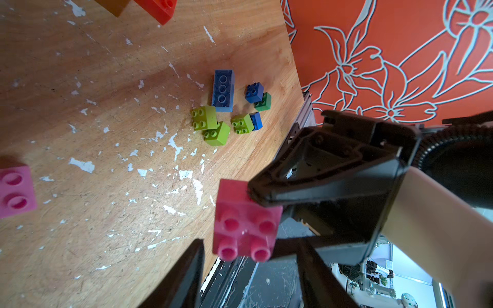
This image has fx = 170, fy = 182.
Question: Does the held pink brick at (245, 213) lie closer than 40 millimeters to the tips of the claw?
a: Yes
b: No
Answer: a

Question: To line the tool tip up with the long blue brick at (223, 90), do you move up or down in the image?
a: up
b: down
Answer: a

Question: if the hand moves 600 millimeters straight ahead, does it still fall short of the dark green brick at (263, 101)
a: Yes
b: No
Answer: b

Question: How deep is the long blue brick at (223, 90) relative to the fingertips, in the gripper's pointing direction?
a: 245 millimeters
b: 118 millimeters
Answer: a

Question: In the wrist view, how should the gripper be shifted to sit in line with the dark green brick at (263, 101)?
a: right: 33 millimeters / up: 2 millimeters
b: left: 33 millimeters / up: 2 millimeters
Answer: a

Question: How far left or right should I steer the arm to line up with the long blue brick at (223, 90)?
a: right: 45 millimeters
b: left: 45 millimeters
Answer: b

